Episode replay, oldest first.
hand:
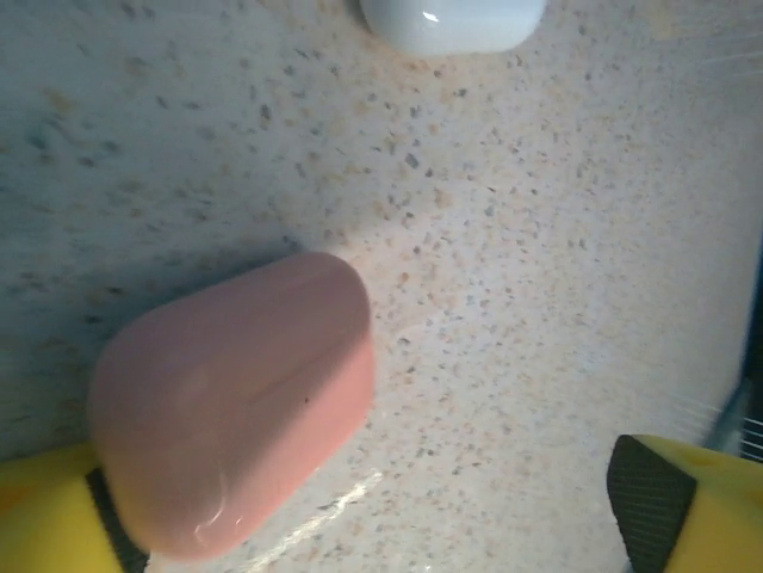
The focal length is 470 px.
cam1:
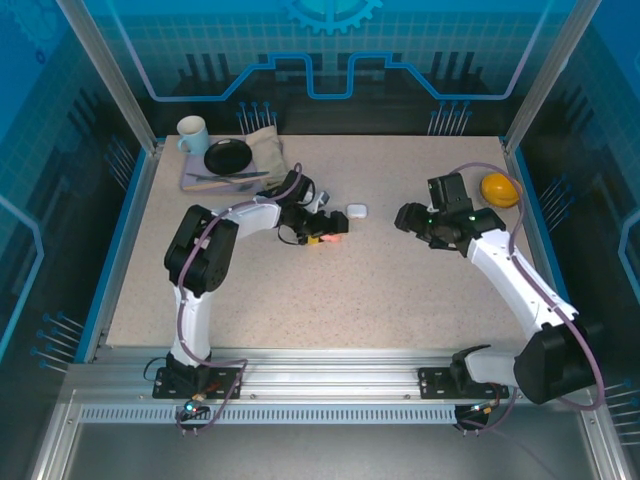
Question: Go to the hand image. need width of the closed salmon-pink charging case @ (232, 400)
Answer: around 5.4cm

